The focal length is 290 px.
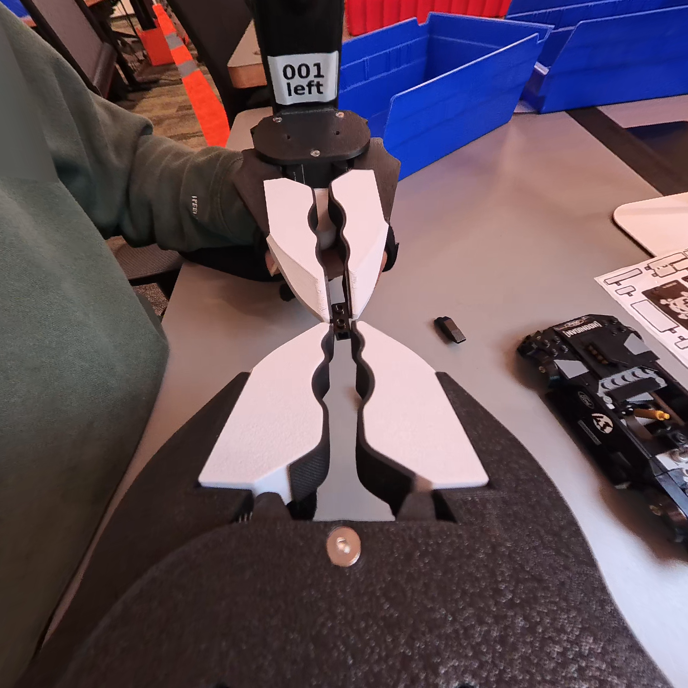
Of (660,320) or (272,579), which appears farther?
(660,320)

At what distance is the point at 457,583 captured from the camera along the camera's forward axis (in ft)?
0.15

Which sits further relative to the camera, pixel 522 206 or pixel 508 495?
pixel 522 206

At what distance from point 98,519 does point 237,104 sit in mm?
979

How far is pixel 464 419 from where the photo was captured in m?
0.08

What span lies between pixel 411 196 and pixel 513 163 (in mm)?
155

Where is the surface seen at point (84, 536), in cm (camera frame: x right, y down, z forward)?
(-16.6, 12.3, 18.4)

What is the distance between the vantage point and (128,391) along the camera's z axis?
22.0 cm

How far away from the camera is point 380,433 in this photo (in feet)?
0.24

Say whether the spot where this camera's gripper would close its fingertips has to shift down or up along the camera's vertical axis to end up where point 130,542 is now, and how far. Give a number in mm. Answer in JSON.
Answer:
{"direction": "down", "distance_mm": 45}

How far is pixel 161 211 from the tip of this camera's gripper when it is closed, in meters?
0.28

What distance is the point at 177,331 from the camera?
0.28 m

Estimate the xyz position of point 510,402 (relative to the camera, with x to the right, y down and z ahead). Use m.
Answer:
(0.125, 0.044, 0.217)

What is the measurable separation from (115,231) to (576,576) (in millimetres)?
438

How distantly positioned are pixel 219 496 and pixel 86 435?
0.20 m

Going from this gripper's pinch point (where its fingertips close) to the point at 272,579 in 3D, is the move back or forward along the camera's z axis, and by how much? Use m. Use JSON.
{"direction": "back", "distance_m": 0.099}

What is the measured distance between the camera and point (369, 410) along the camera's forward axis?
8.1 centimetres

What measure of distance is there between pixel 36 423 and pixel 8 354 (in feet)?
0.14

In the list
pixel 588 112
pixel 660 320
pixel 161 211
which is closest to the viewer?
pixel 660 320

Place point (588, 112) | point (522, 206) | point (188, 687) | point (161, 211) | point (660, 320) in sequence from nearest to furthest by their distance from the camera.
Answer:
1. point (188, 687)
2. point (660, 320)
3. point (161, 211)
4. point (522, 206)
5. point (588, 112)

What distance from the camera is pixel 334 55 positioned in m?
0.16

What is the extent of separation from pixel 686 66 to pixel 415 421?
0.72 meters

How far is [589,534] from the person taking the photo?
0.17 m

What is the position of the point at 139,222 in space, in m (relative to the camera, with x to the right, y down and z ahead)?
(-0.223, -0.133, 0.315)

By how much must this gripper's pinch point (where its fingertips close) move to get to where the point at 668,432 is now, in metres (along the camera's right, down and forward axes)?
(0.183, 0.058, 0.018)

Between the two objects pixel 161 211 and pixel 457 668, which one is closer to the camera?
pixel 457 668

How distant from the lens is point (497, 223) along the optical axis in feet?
1.08
